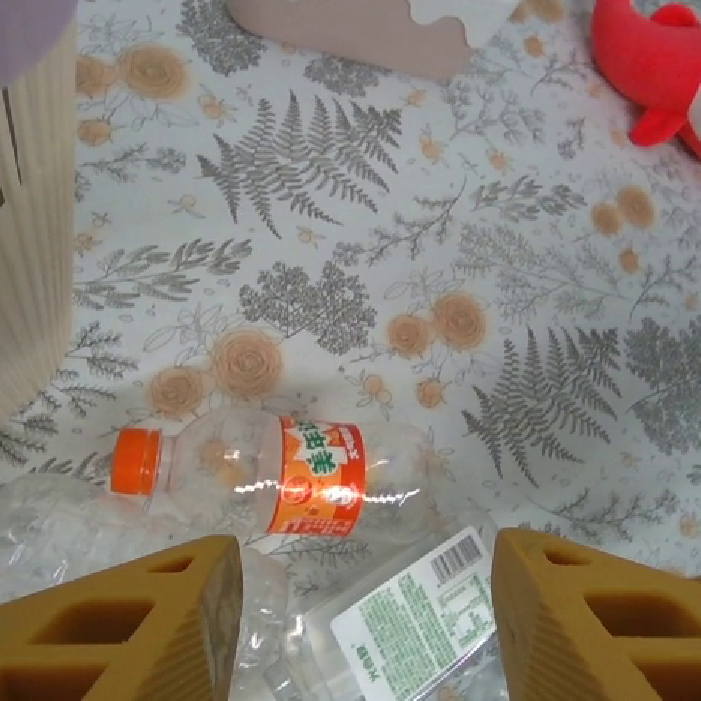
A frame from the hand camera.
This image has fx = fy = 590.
If the box drawn around the green-label bottle located at <415, 619> is expanded until it covers the orange-label bottle located at <288, 478> too, which vertical edge of the box stays where it was, the right or left one?
right
If image x increased to the left instead, would the x of the orange-label bottle located at <288, 478> minus the x of the green-label bottle located at <415, 619> be negative or positive?
positive
